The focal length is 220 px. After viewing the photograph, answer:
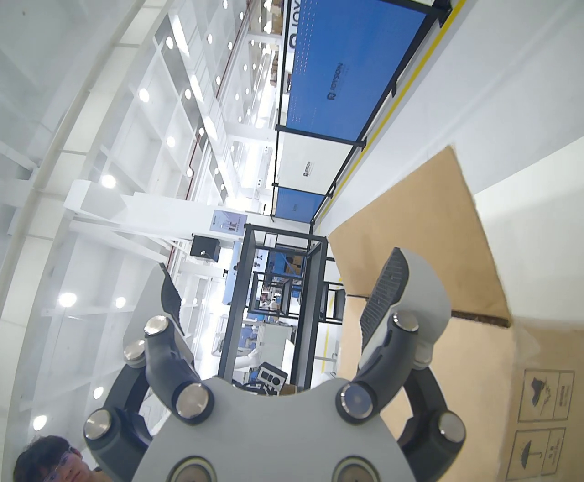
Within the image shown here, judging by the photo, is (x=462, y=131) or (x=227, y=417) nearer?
(x=227, y=417)

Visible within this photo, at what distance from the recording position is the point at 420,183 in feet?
0.567

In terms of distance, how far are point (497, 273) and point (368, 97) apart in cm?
270.3

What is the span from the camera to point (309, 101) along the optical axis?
2.393 meters

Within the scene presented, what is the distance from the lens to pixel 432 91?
1542mm

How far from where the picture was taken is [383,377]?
63 mm

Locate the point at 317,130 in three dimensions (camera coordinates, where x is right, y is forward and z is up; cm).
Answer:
(38.1, 273.4, 137.3)

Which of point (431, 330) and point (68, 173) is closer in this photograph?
point (431, 330)

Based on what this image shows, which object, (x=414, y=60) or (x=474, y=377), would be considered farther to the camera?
(x=414, y=60)

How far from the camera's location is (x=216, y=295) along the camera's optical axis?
5286 millimetres

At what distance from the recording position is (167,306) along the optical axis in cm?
9.2

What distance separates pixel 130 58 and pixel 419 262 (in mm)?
4373

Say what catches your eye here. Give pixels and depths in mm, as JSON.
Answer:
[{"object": "box", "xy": [433, 256], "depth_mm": 179}]

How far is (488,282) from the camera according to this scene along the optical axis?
137mm

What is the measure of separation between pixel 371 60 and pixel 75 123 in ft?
11.845

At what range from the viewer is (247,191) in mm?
5645

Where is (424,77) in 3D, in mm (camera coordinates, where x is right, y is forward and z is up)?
(1107, 1664, 1317)

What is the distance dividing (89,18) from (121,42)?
0.458 meters
